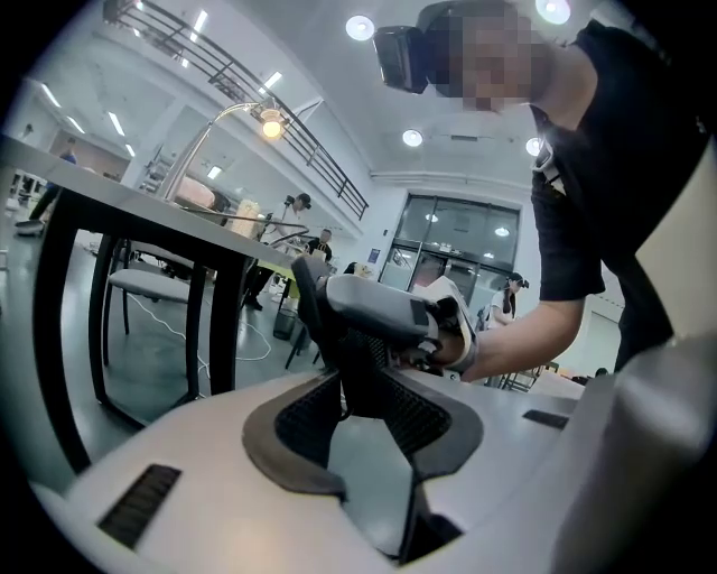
[request] What's the distance from my viewpoint to the surface at (416, 170)? Round it. Spell it out.
[reply] Four hundred sixty-seven centimetres.
[request] Find the depth of the surface at (501, 185). Round it. Spell it out.
[reply] Three hundred thirty-six centimetres.
[request] Which of these is closer to the viewer: the surface at (495, 267) or the surface at (286, 324)?
[reply] The surface at (286, 324).
[request] what is distance of the surface at (344, 144) to the camera
Round it. Spell it out.
[reply] Three hundred ninety-two centimetres.
[request] Is the surface at (485, 267) in excess of 200 centimetres from the lens? Yes or no?
[reply] Yes.
